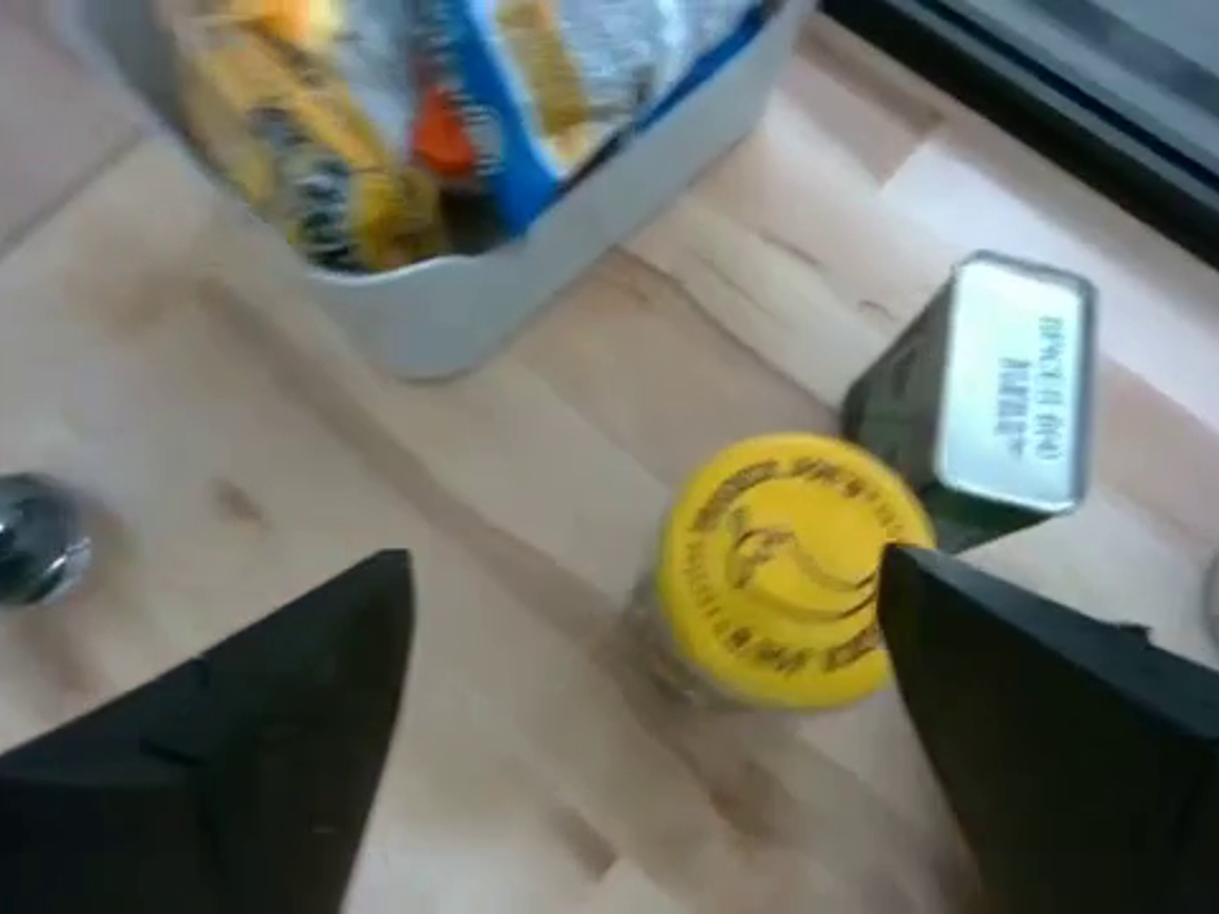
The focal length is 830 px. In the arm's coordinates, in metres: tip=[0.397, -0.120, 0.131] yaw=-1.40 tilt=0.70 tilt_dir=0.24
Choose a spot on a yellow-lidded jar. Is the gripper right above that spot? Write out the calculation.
Yellow-lidded jar: pixel (778, 572)
Going straight down, the gripper lands at: (662, 623)
Gap right in the image: about 0.020 m
Gap up in the image: about 0.009 m
Image right, in the arm's axes = (cos(yaw), sin(yaw)) = (cos(-1.40), sin(-1.40)) = (0.170, -0.985)
Image up, in the arm's axes = (-sin(yaw), cos(yaw)) = (0.985, 0.170)
Move = gap right * image right + gap up * image up = 0.020 * (0.170, -0.985) + 0.009 * (0.985, 0.170) = (0.012, -0.018) m
Target = tip + move = (0.397, -0.120) + (0.012, -0.018) = (0.409, -0.138) m
Length of the move = sqrt(0.012^2 + (-0.018)^2) = 0.022 m
Lined up (within 0.02 m)? 0.022 >= 0.02, so no
